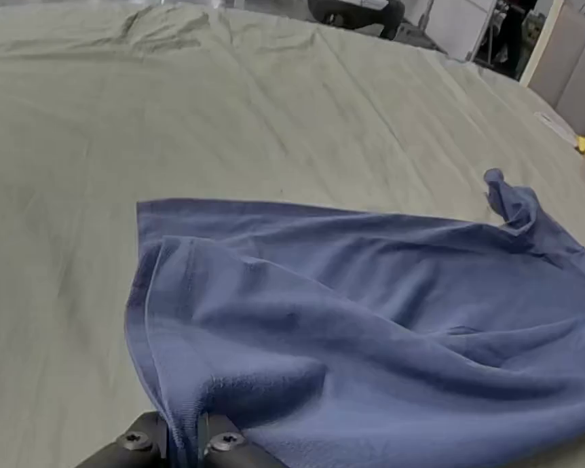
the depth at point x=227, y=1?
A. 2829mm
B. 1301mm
A
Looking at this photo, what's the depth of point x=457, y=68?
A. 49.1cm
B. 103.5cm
B
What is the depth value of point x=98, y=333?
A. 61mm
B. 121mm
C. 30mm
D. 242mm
D
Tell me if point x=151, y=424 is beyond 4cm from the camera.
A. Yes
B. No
A
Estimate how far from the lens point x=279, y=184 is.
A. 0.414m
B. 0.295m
A
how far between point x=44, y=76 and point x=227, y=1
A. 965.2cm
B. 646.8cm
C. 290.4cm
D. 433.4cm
C
